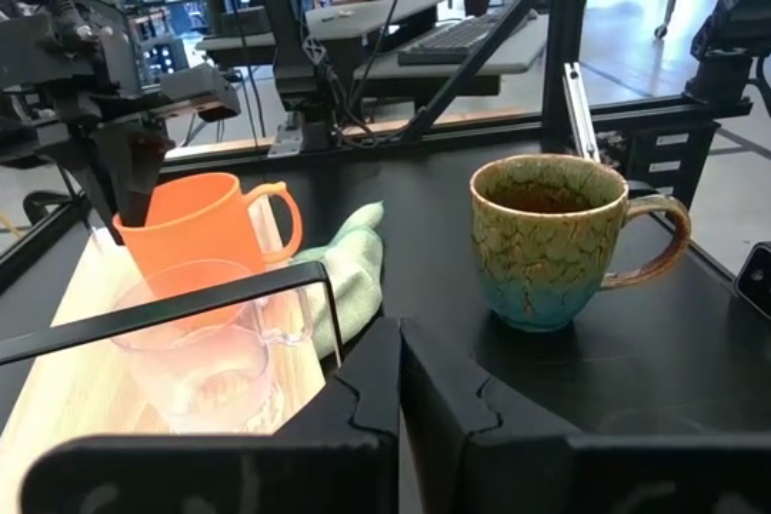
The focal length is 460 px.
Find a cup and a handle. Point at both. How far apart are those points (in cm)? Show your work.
Cup: at (526, 230), depth ≈ 29.7 cm
Handle: at (658, 202), depth ≈ 30.9 cm
Difference across the image ≈ 9.7 cm
Depth difference = 30.9 - 29.7 = 1.2 cm
Straight-line distance = √(difference across the image² + depth difference²) = √(9.7² + 1.2²) = 9.8 cm
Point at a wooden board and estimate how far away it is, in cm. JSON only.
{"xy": [69, 406], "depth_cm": 30.7}
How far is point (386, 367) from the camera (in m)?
0.079
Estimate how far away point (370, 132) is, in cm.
75.7
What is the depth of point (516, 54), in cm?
90.1
